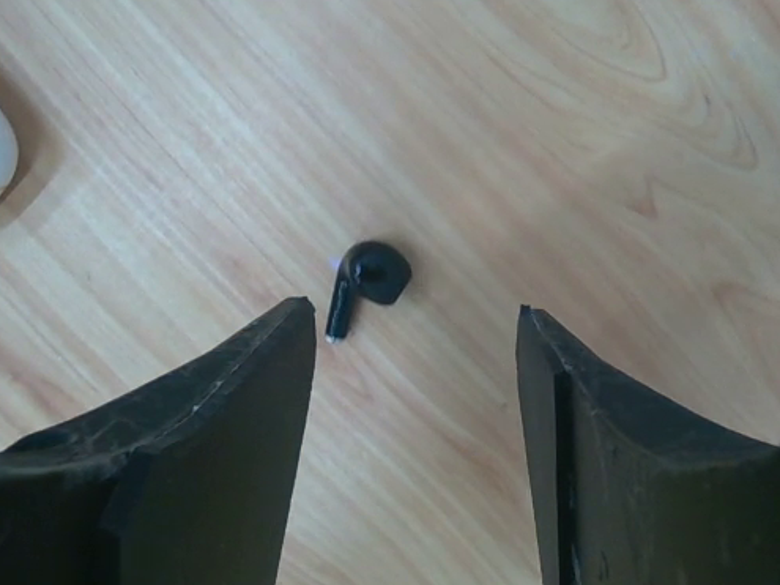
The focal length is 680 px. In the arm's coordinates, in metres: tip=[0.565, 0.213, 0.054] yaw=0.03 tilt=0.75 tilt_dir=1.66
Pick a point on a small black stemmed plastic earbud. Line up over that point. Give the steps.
Small black stemmed plastic earbud: at (374, 276)
Where the gripper would land: (426, 287)
Gap right in the picture ≈ -0.013 m
Gap up in the picture ≈ 0.003 m
Picture right, in the arm's axes = (cos(yaw), sin(yaw)) = (cos(0.03), sin(0.03)) = (1.000, 0.030)
Picture up, in the arm's axes = (-sin(yaw), cos(yaw)) = (-0.030, 1.000)
Move = gap right · picture right + gap up · picture up = -0.013 · (1.000, 0.030) + 0.003 · (-0.030, 1.000) = (-0.013, 0.003) m
Target = tip + move = (0.565, 0.213) + (-0.013, 0.003) = (0.552, 0.216) m
Distance to move = √((-0.013)² + 0.003²) = 0.013 m
Lined up to begin with (within 0.02 m)? 0.013 < 0.02, so yes
